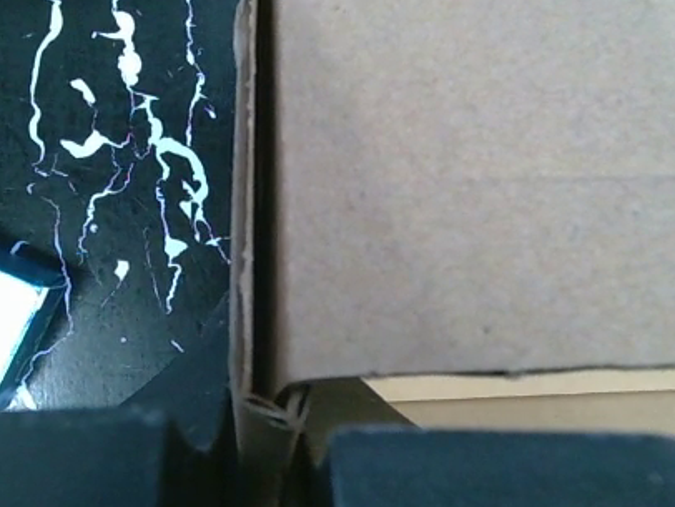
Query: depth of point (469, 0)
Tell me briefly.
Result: Seen from the camera, point (469, 0) lies at a depth of 0.08 m.
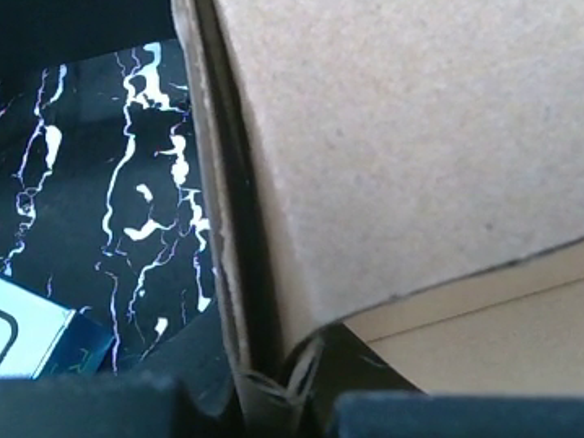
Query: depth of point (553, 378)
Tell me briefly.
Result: Seen from the camera, point (553, 378) lies at a depth of 0.22 m.
